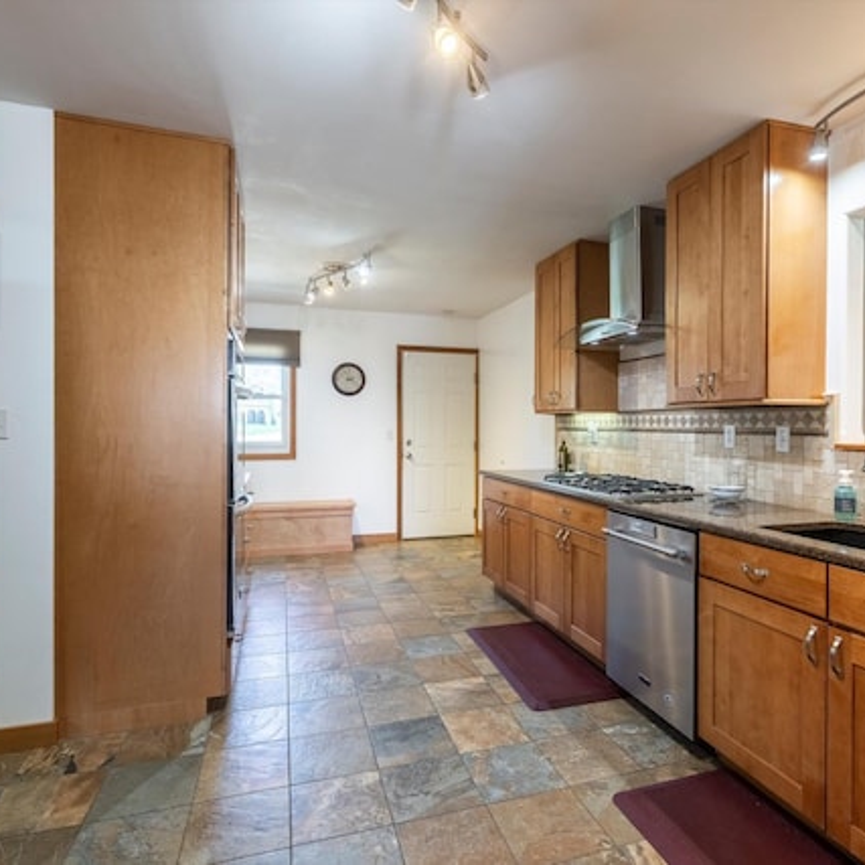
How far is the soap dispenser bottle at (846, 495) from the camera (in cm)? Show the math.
Edge pixels: (845, 469), (845, 520)
Physical size ≈ 19.4 cm
Apparent size = 520 - 469 = 51 px
Focal length ≈ 590 px
Distance from the camera = focal length * physical size / apparent size = 590 * 19.4 / 51 = 224.4 cm
